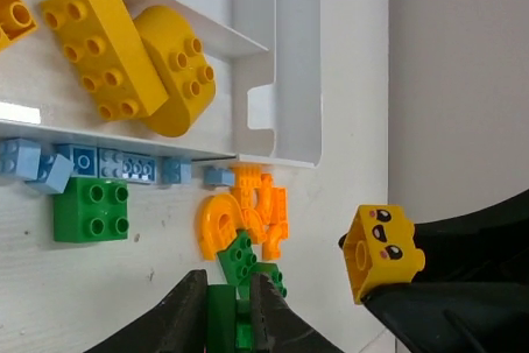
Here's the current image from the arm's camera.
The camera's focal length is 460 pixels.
A pointer held at the green block located at (91, 207) should indicate the yellow curved lego located at (381, 253). Which way in the image does it aim horizontally, left or right?
right
If the green block located at (91, 207) were spun around to face directly toward the yellow curved lego located at (381, 253), which side of the picture would it be facing, left or right?
right
